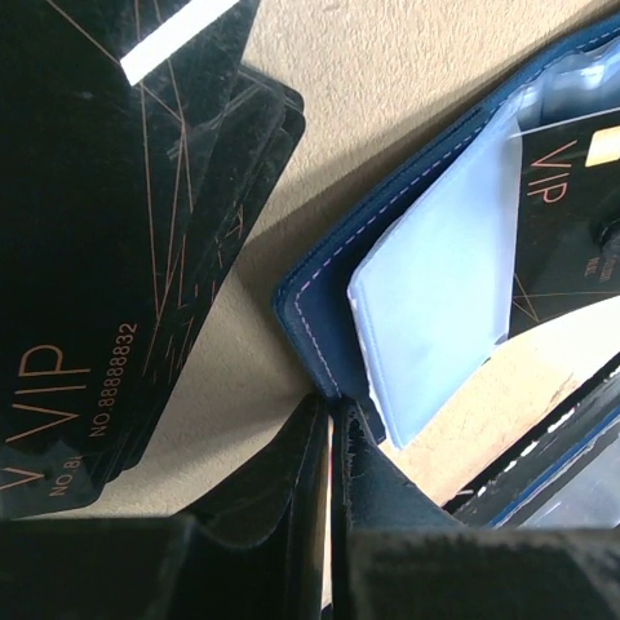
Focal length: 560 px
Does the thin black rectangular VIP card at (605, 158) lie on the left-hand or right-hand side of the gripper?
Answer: right
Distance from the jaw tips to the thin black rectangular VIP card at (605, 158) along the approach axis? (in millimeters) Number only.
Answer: 34
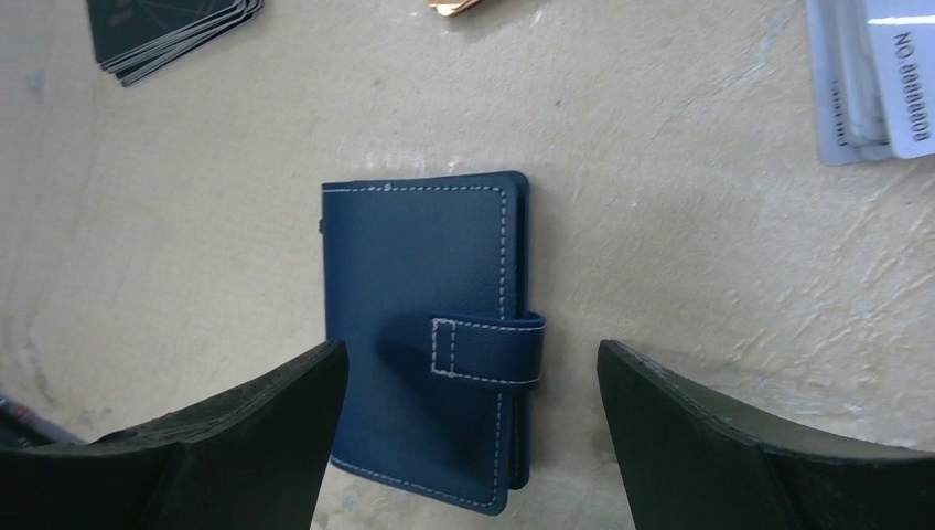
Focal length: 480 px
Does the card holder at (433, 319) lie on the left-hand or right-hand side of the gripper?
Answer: left
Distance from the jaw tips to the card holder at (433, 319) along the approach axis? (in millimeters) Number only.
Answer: 9
